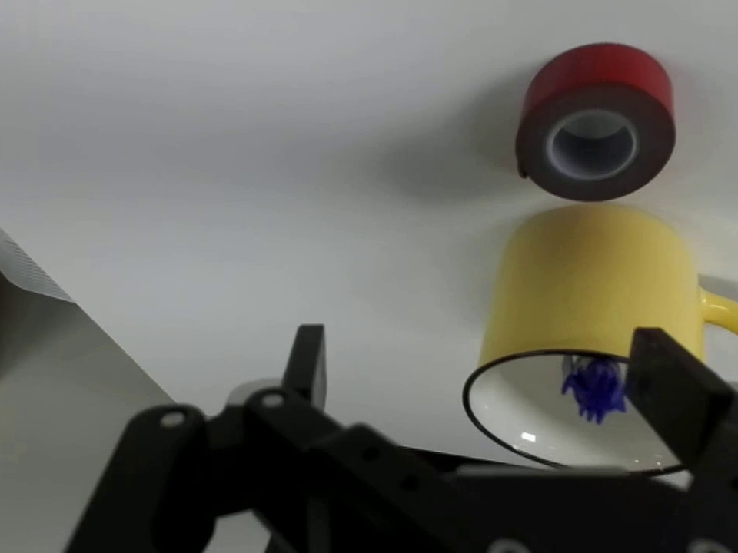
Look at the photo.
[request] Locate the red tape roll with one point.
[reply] column 594, row 127
